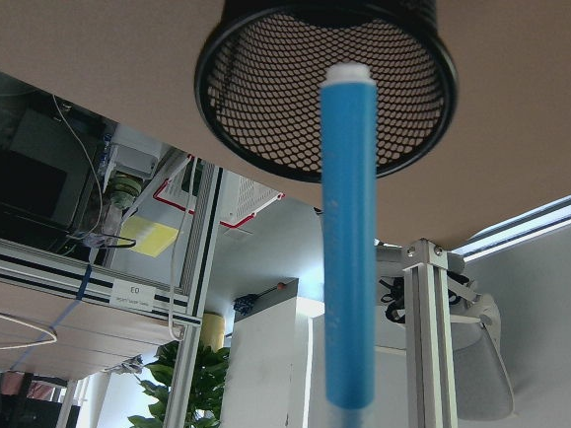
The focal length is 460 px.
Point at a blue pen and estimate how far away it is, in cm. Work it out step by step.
Location: (349, 248)
Edges: (323, 268), (375, 268)
Size in the image = 375 − 323 = 52 px
True size ≈ 1.2 cm
Depth = focal length × true size / size in the image = 460 × 1.2 / 52 = 10.6 cm
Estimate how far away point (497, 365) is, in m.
1.44
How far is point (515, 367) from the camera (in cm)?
165.3
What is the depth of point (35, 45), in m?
0.26
